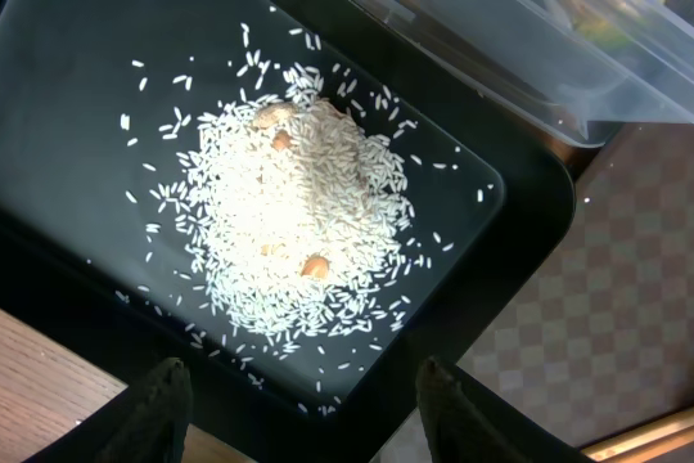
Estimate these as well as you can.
left or right of the gripper, the black tray at <32, 281>?
Answer: Left, that's it.
how far is the black tray at <32, 281> in front of gripper along the direction its pointing
A rough figure will do.
Answer: 10 centimeters along the approach axis.
